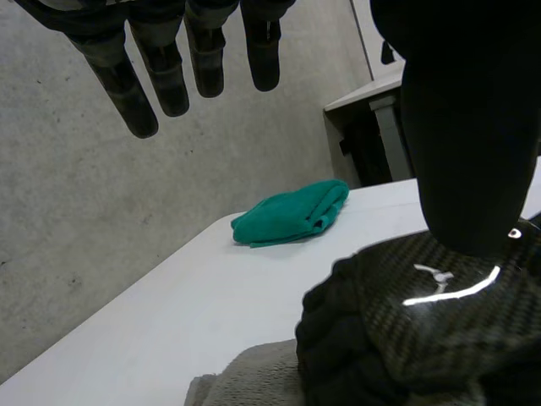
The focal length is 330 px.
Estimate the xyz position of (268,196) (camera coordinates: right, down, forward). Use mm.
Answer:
(-11, -33, 1203)

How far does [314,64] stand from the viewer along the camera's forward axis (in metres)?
1.720

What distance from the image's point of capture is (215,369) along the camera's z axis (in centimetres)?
36.2

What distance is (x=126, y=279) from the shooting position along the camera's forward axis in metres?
0.719

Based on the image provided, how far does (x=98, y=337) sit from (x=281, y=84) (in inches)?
46.10

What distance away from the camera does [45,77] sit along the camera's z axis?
25.34 inches

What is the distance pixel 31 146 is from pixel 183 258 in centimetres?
36.8

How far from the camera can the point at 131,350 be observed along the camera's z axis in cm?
46.3

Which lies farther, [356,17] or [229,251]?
[356,17]

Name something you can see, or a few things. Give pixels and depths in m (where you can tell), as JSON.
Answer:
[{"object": "green cloth", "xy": [291, 216], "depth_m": 0.572}, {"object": "towel", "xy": [253, 376]}]

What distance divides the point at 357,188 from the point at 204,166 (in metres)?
1.221

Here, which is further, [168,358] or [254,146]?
[254,146]

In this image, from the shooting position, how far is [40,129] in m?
0.623

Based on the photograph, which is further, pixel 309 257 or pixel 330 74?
pixel 330 74

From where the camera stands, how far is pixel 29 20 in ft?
2.088

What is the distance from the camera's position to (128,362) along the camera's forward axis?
1.438 ft

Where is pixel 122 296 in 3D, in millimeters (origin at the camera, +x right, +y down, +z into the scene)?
(-309, 188, 683)

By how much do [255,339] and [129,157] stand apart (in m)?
0.563
